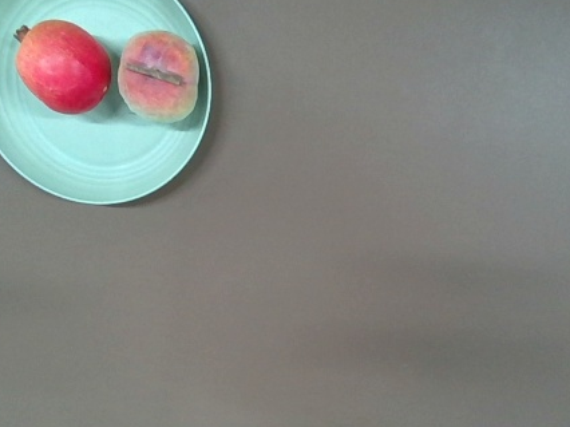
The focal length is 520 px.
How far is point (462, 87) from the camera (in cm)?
52.1
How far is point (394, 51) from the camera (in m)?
0.51
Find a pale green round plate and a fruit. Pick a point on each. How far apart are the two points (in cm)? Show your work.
Pale green round plate: pixel (102, 154), depth ≈ 52.6 cm
Fruit: pixel (63, 66), depth ≈ 43.9 cm
Offset across the image ≈ 5.8 cm
Depth offset = 52.6 − 43.9 = 8.7 cm
Distance = √(offset across the image² + depth offset²) = √(5.8² + 8.7²) = 10.5 cm
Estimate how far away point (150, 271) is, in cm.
56.4
